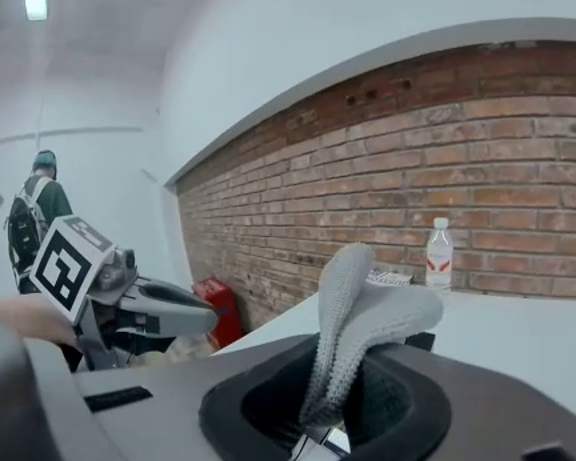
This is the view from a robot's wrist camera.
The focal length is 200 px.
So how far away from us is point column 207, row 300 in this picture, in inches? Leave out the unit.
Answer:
50.5
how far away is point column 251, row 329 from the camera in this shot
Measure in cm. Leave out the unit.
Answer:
148.3
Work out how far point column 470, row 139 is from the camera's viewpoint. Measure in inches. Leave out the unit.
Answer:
14.3
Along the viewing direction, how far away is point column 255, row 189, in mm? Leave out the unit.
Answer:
1095
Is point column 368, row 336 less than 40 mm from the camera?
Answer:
No
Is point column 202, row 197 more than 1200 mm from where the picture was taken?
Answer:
Yes
